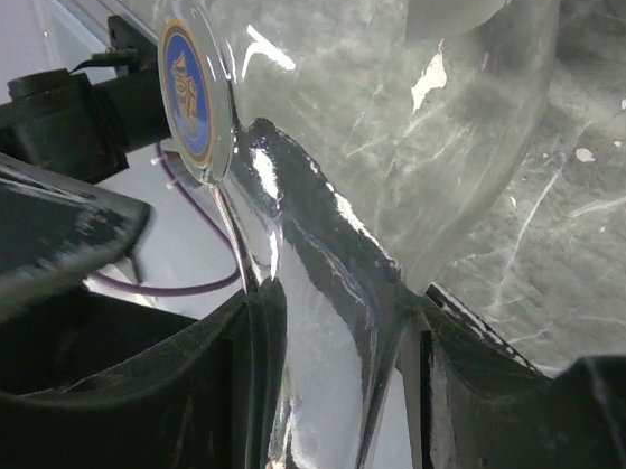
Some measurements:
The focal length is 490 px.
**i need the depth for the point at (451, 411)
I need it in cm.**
7.4 cm, roughly.

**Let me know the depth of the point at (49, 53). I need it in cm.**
Roughly 65.4 cm.

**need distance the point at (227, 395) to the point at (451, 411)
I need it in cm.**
I get 4.8 cm.

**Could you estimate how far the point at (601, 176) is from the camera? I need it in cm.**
The depth is 20.8 cm.

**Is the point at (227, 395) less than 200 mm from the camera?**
yes

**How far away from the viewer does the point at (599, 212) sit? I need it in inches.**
8.5 in, roughly.

